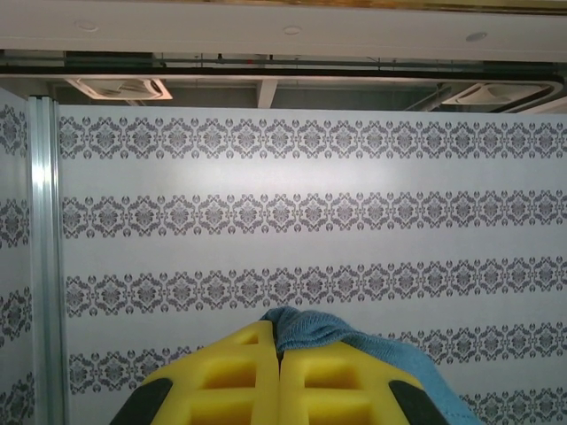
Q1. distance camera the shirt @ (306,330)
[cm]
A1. 8.4 cm

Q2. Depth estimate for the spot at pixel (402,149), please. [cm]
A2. 65.8 cm

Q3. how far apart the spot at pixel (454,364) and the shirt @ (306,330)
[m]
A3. 0.736 m

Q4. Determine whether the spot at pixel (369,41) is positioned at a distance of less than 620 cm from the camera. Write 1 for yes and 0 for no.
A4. 1

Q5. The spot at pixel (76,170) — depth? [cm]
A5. 58.4 cm

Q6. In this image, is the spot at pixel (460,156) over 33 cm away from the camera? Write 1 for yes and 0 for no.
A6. 1

